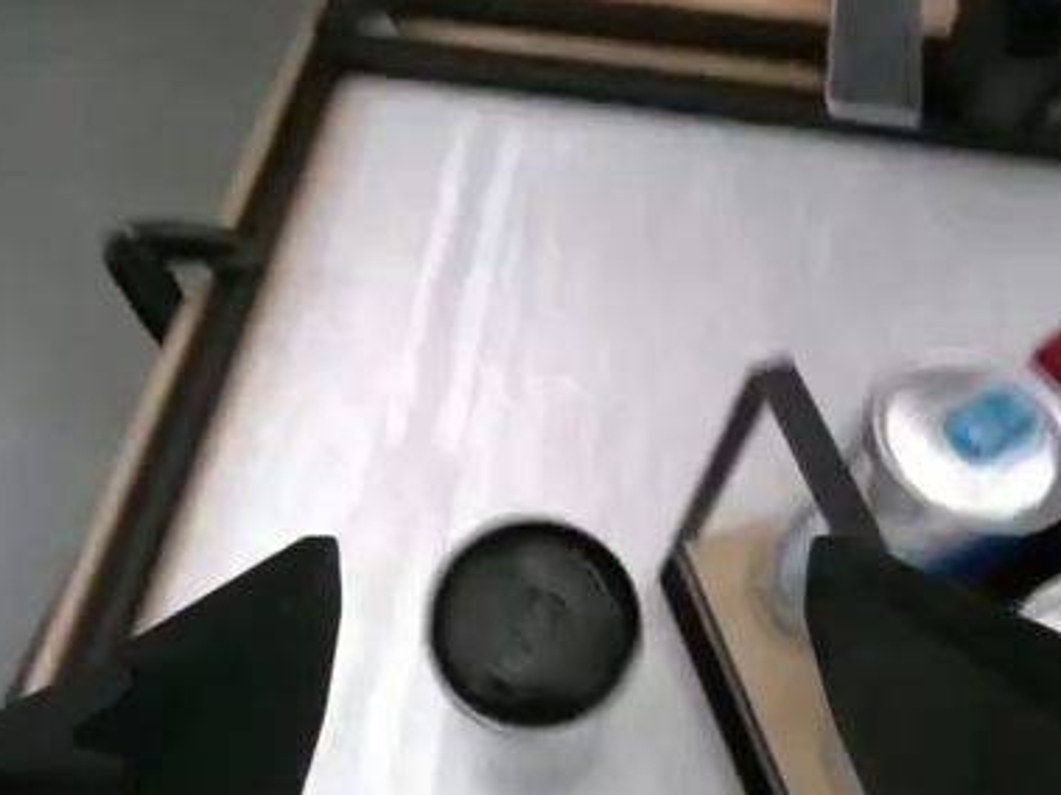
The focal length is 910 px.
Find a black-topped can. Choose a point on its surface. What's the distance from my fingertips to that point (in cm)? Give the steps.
Where the fingertips would meet: at (567, 572), depth ≈ 11.0 cm
Black-topped can: at (536, 634), depth ≈ 22.6 cm
Ahead = object depth - fingertip depth = 22.6 - 11.0 = 11.6 cm
Right of the fingertips ≈ 0.3 cm
Down from the fingertips ≈ 3.6 cm
Straight-line distance = √(ahead² + right² + down²) = √(11.6² + 0.3² + 3.6²) = 12.1 cm
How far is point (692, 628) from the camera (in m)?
0.370
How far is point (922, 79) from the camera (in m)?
0.496
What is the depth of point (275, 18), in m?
1.766
